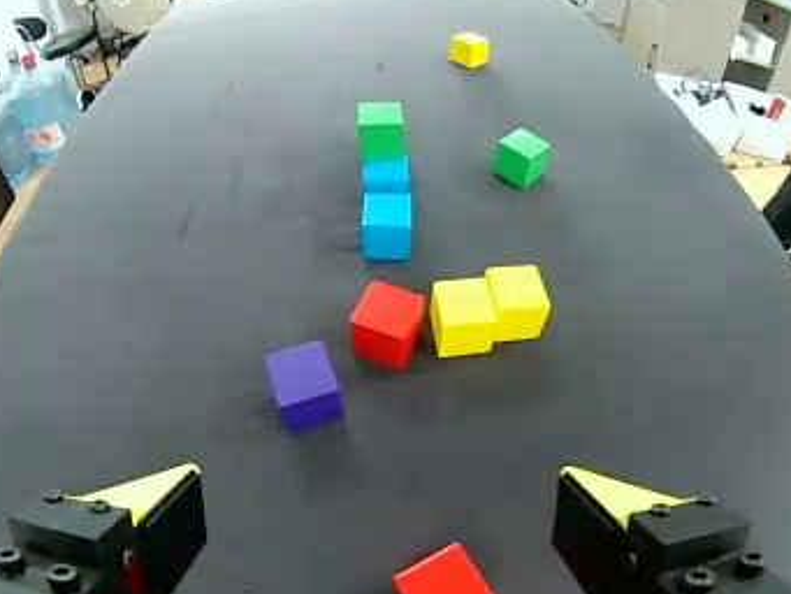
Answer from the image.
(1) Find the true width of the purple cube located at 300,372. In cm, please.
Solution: 3.0
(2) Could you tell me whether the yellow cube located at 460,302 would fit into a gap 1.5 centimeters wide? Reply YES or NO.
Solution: NO
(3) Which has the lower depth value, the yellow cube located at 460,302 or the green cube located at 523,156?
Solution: yellow cube
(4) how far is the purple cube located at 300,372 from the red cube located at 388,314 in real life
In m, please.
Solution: 0.054
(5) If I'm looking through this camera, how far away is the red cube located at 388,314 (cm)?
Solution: 25.0
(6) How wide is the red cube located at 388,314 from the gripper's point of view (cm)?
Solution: 3.4
